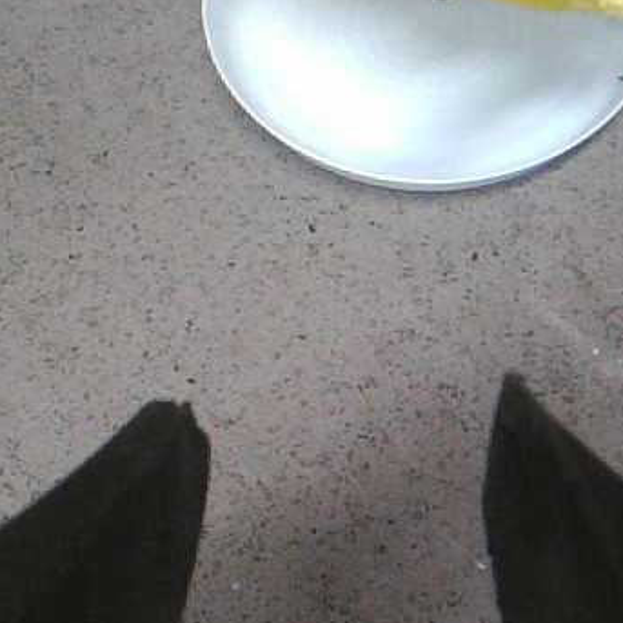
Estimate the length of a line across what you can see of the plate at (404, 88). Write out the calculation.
True size ≈ 16.2 cm
Opposite edges: (204, 13), (600, 128)
Apparent size = √((600 - 204)² + (128 - 13)²) = 412 px
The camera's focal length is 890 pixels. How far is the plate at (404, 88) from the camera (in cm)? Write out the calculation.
Distance from the camera = focal length · true size / apparent size = 890 · 16.2 / 412 = 35.0 cm
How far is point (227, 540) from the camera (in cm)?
28.5
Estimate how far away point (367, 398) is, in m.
0.304
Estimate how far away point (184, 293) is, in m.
0.325
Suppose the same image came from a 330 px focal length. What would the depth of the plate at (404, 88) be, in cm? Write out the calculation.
Distance from the camera = focal length · true size / apparent size = 330 · 16.2 / 412 = 13.0 cm
